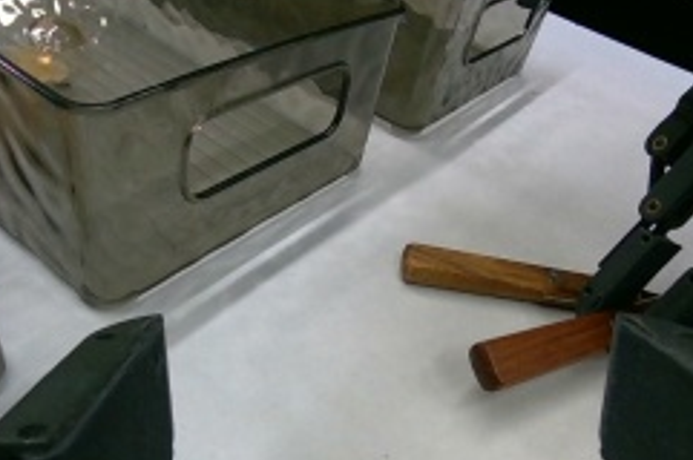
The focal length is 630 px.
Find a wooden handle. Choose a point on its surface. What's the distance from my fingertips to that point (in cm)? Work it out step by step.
Where the fingertips would meet: pixel (392, 349), depth ≈ 11.4 cm
Wooden handle: pixel (438, 268), depth ≈ 24.5 cm
Forward = object depth − fingertip depth = 24.5 − 11.4 = 13.1 cm
Right of the fingertips ≈ 2.9 cm
Down from the fingertips ≈ -2.3 cm
Total distance = √(forward² + right² + down²) = √(13.1² + 2.9² + (-2.3)²) = 13.6 cm
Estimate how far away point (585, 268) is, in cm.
28.1
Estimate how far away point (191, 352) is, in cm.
20.6
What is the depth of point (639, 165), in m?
0.359
